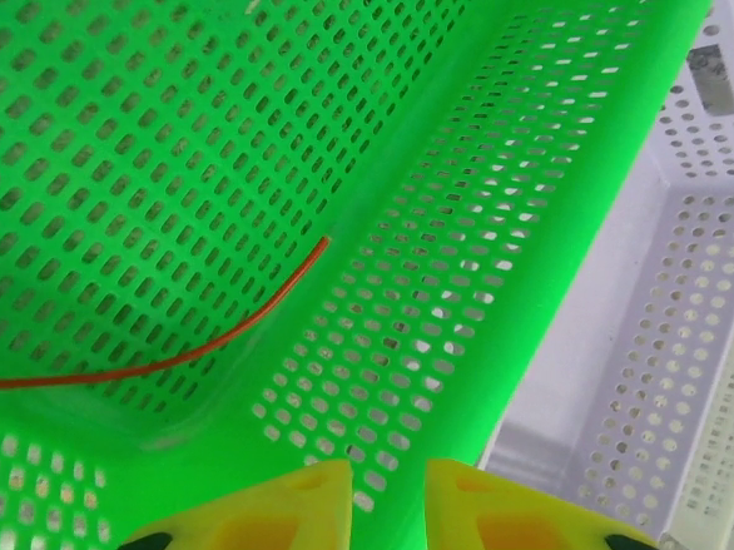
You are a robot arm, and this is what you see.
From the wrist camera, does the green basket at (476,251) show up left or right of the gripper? right
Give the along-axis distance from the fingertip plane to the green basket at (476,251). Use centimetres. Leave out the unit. 11.3
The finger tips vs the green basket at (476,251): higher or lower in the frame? lower
